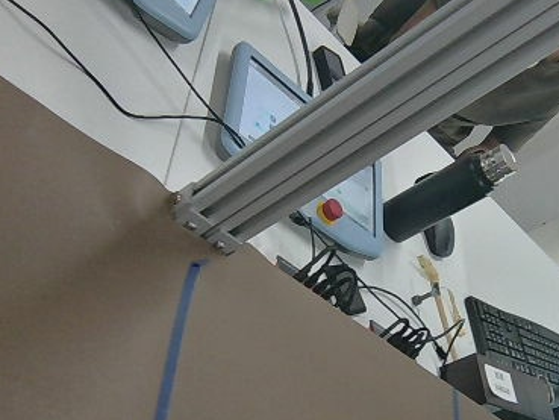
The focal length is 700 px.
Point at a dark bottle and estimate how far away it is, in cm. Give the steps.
Location: (464, 181)
Edge pixels: (436, 173), (459, 210)
Size in pixels = √((459 - 436)² + (210 - 173)²) = 44 px
Actual size ≈ 6.7 cm
Distance from the camera = focal length × actual size / size in pixels = 700 × 6.7 / 44 = 106.6 cm
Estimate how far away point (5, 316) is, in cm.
45.6
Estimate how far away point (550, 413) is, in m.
1.190
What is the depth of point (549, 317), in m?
1.572
